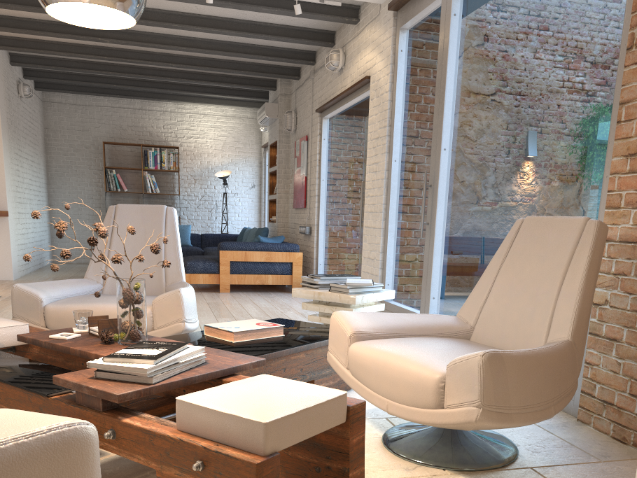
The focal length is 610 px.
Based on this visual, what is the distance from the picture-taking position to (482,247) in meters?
4.15

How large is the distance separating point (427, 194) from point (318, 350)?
2.36 meters

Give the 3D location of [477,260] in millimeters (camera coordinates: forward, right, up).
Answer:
(4208, 1085, -148)

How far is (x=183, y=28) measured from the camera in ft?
23.5

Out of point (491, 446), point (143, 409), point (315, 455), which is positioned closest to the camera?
point (315, 455)

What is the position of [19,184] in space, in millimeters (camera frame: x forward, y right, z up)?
(9296, -4326, 754)

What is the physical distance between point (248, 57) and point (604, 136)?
5.92 meters

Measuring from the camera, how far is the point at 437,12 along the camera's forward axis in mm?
5090

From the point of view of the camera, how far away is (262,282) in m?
7.97

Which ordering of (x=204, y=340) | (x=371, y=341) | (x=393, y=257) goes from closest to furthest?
(x=371, y=341) → (x=204, y=340) → (x=393, y=257)

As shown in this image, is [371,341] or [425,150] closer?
[371,341]

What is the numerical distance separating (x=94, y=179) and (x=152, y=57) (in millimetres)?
3838

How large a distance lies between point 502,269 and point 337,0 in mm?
4479

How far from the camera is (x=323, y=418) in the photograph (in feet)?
5.77

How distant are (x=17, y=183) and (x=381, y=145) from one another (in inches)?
232

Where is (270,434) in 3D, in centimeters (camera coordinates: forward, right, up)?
(156, -13, -51)

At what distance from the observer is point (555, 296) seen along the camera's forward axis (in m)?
2.53

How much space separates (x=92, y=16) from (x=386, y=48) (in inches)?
161

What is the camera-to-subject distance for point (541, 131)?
361 cm

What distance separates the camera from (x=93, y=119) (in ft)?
38.9

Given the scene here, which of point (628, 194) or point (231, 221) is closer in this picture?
point (628, 194)

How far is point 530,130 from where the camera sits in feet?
12.2

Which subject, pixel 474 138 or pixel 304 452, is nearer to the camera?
pixel 304 452
